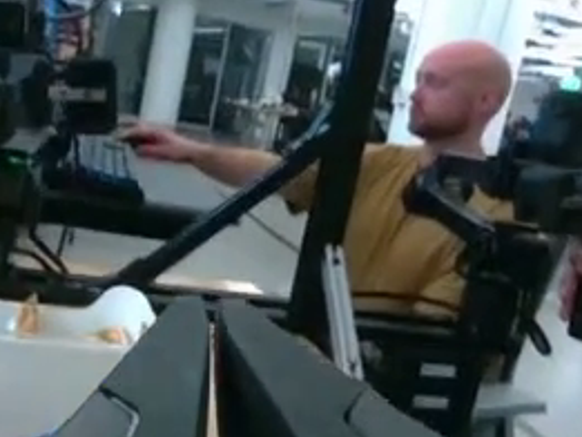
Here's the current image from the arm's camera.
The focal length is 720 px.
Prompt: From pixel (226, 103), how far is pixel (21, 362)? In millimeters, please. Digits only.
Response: 3669

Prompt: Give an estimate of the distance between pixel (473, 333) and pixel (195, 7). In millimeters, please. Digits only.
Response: 3263

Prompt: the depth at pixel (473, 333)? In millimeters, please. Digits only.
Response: 921

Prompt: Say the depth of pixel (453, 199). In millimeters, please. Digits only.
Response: 925

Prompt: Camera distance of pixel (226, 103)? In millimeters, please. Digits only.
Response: 3974

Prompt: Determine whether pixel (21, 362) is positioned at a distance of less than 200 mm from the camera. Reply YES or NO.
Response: NO

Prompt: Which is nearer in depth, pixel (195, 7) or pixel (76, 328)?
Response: pixel (76, 328)

